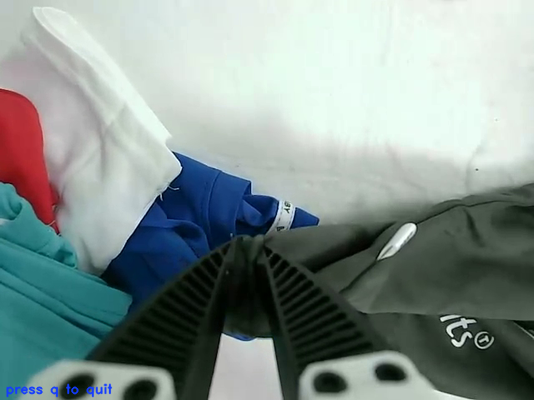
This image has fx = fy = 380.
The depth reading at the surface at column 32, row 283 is 19 cm.
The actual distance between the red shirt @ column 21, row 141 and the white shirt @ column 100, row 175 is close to 4 cm.
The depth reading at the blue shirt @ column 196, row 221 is 22 cm.
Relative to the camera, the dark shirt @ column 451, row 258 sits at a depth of 20 cm.
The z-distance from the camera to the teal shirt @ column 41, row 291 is 19 cm.
